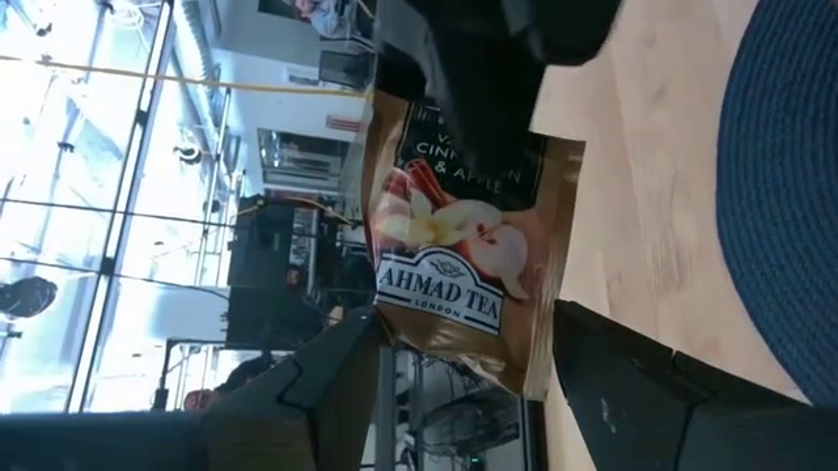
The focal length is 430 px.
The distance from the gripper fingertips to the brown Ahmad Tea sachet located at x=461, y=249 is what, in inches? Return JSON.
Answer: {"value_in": 0.7}
